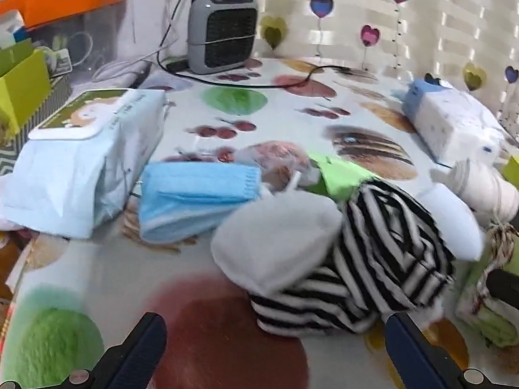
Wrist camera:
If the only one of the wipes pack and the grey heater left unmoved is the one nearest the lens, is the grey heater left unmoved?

No

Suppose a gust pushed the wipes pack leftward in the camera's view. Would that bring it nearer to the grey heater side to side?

No

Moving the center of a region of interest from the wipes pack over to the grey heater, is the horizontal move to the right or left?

Right

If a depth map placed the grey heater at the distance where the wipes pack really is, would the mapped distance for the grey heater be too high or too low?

Too low

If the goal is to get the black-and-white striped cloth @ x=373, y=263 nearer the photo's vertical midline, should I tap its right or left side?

Right

